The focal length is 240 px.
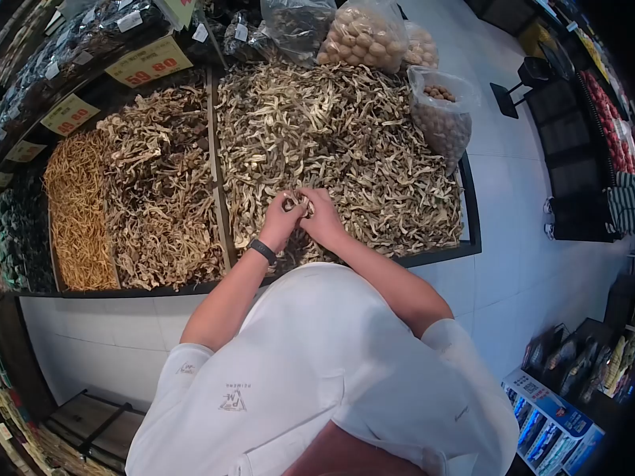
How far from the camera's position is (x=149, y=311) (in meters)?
1.505

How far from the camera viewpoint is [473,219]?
0.668 m

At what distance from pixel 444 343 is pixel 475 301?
5.941 ft

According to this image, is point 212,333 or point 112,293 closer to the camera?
point 212,333

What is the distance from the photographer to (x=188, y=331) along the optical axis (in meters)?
0.352

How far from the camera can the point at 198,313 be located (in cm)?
37.1

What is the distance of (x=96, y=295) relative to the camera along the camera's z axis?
0.615m

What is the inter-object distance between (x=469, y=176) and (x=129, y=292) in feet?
3.834

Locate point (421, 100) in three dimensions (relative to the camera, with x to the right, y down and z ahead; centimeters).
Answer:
(24.5, -30.8, 45.0)

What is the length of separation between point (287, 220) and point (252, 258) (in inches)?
4.39

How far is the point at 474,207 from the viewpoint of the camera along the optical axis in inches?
26.07

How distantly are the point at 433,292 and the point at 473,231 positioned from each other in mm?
430

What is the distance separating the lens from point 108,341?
1.582 m

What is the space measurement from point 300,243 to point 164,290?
0.424 metres

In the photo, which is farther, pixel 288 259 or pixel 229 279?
pixel 288 259

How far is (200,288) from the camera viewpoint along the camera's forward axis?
61.5 centimetres

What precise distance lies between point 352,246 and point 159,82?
2.426 ft

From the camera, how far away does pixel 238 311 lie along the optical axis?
16.21 inches

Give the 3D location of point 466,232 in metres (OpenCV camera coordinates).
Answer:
(0.492, -0.022, 0.693)

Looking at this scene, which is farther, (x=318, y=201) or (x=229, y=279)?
(x=318, y=201)

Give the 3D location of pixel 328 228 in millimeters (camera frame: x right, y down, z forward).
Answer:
(22, -19, 493)

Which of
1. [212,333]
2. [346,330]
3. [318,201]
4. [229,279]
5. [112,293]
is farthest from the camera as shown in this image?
[112,293]

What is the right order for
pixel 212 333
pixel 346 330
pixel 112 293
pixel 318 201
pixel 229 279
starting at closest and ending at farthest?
pixel 346 330 < pixel 212 333 < pixel 229 279 < pixel 318 201 < pixel 112 293
